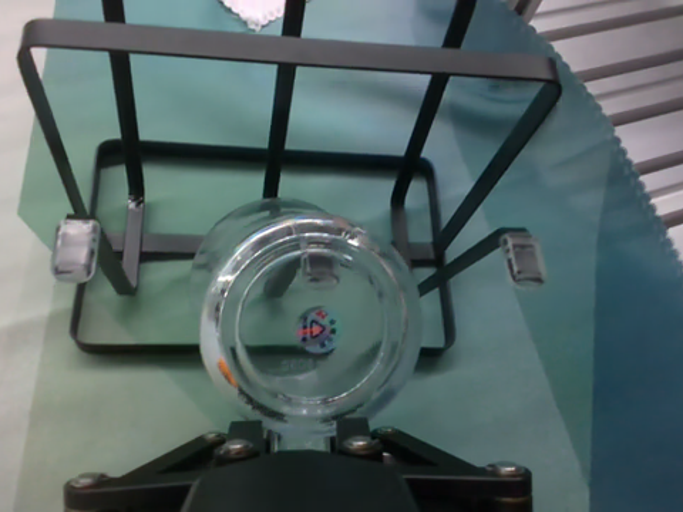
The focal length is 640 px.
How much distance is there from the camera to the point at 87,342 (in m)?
0.324

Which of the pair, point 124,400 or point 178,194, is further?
point 178,194

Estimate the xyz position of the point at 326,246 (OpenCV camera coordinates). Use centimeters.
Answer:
(-0.5, -0.3, 19.8)

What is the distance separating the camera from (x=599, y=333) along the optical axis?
1.251 feet

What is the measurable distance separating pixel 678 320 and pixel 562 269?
7.3 centimetres

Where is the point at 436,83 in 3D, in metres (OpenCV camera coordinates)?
(0.046, -0.085, 0.319)

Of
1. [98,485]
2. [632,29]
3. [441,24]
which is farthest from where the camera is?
[632,29]

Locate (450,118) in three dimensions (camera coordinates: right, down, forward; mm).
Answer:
(71, -90, 426)

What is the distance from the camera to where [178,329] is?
335 millimetres

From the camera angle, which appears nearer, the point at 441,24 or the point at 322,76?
the point at 322,76

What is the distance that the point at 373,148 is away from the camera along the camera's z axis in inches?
16.02

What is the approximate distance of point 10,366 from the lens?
313 mm

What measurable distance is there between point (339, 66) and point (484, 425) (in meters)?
0.213

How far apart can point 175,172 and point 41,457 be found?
0.168 meters

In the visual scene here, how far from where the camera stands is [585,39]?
19.08 inches

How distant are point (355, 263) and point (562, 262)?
0.774ft

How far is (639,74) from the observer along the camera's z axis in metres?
0.479

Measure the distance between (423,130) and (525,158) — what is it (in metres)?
0.111

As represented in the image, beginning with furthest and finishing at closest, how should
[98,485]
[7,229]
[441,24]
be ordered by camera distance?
[441,24] → [7,229] → [98,485]

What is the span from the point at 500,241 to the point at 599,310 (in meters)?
0.188

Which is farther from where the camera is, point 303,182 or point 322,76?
point 322,76

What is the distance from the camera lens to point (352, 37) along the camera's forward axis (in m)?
0.441

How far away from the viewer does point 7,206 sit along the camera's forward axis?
34.7 centimetres
